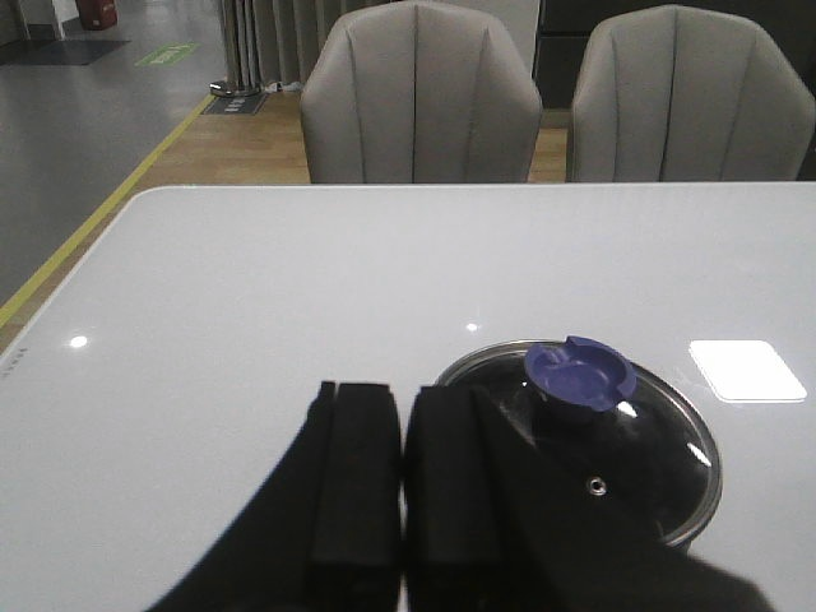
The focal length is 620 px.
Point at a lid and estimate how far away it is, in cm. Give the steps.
Pixel: (641, 453)
Edge pixels: (499, 344), (716, 505)
Size in the image = √((716 - 499)² + (505 - 344)²) = 270 px
True size ≈ 16.7 cm
Distance from the camera = focal length · true size / size in the image = 620 · 16.7 / 270 = 38.3 cm
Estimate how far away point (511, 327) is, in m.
0.61
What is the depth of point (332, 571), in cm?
7.1
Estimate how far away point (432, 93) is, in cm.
129.4
